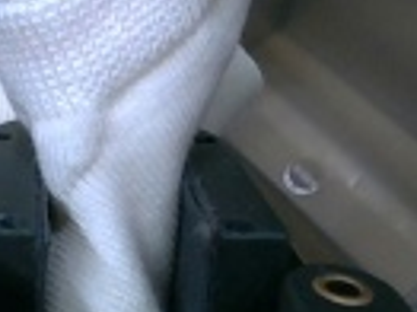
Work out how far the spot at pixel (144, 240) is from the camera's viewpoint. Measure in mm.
about 86 millimetres
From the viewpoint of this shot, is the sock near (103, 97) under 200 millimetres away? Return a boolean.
true
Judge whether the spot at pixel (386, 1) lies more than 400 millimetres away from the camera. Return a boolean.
false
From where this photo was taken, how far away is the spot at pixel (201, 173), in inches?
about 3.5 inches
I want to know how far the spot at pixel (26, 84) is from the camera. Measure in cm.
about 8.4 centimetres
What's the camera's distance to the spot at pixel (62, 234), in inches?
about 3.3 inches
